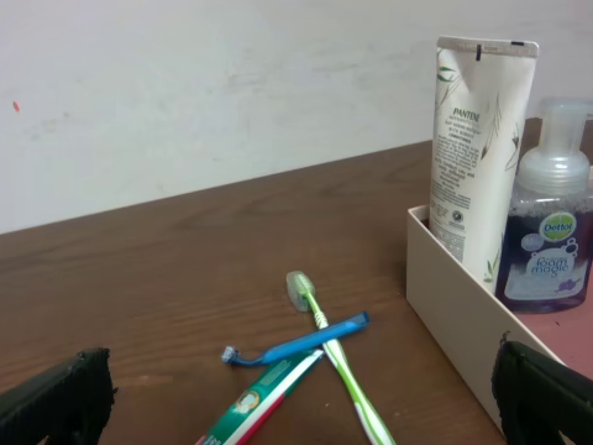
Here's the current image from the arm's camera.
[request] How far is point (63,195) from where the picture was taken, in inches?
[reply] That's 22.9in.
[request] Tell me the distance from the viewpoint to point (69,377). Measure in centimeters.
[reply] Around 7.8cm.
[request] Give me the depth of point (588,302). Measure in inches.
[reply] Its depth is about 12.8in.
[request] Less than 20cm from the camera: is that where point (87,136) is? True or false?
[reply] False
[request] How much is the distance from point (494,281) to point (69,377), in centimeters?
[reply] It's about 27.6cm.
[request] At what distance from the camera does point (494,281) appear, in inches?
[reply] Close to 11.1in.
